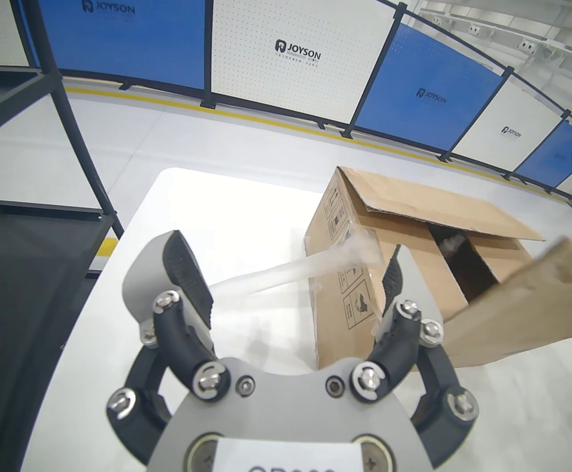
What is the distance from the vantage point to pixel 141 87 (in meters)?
1.942

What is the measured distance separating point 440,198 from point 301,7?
6.712 feet

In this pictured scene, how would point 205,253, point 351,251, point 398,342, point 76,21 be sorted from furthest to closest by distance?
point 76,21 > point 205,253 > point 351,251 > point 398,342

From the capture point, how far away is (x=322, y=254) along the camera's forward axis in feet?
0.715

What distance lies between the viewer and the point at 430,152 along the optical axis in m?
2.605

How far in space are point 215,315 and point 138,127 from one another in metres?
1.875

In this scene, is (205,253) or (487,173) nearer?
(205,253)

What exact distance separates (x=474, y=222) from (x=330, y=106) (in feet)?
7.301

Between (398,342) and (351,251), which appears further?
(351,251)

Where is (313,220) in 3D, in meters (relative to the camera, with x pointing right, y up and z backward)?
(0.040, 0.028, -0.379)

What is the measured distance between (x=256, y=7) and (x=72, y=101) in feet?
5.353

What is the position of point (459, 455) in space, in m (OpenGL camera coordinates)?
(0.227, -0.295, -0.249)

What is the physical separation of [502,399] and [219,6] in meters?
2.466

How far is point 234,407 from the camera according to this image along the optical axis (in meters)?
0.055

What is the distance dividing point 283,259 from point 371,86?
229.5 cm

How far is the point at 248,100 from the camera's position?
6.595 ft

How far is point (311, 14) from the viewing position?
1.521 metres

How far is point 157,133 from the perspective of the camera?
1.543 metres

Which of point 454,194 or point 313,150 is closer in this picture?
point 454,194

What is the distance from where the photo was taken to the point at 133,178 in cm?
121.3

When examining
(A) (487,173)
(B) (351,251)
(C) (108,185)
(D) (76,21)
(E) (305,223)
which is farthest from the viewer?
(A) (487,173)

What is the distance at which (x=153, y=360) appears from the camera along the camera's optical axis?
78 mm

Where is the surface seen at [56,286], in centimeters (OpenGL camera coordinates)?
(-50.9, -10.8, -42.9)
